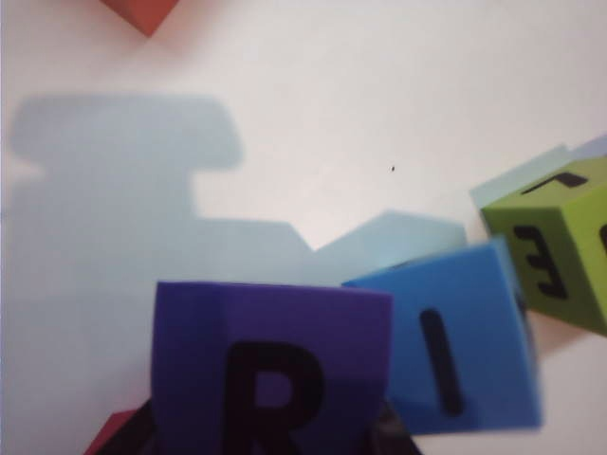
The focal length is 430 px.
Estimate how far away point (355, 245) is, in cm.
18.7
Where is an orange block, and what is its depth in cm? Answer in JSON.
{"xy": [146, 14], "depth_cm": 15.6}
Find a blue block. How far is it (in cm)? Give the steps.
Pixel: (465, 373)
Edges: (425, 259), (469, 429)
Apparent span = sqrt((469 - 425)^2 + (429 - 259)^2) = 176 px
True span ≈ 5.8 cm
Distance from the camera = focal length * true span / apparent span = 430 * 5.8 / 176 = 14.2 cm
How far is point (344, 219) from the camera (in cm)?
18.6
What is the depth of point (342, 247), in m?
0.19
